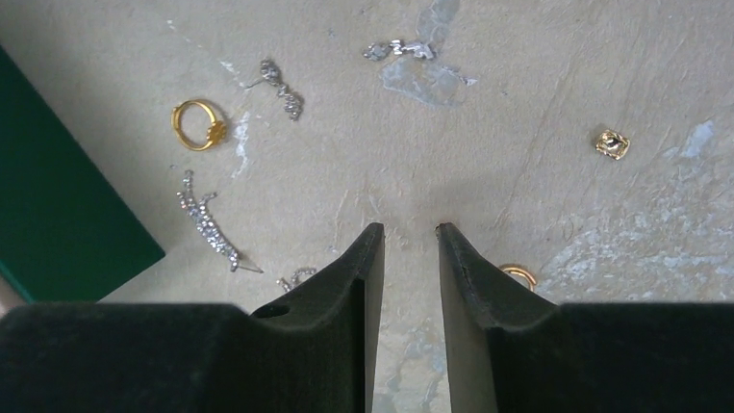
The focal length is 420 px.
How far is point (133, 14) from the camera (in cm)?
16.8
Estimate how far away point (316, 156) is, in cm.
17.8
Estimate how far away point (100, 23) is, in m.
0.170
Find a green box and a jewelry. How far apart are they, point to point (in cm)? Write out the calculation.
Green box: pixel (77, 246), depth ≈ 16.0 cm
Jewelry: pixel (216, 133), depth ≈ 17.4 cm
Offset in the image plane ≈ 6.7 cm
Depth offset = 17.4 − 16.0 = 1.4 cm
Total distance = √(offset in the image plane² + depth offset²) = √(6.7² + 1.4²) = 6.8 cm
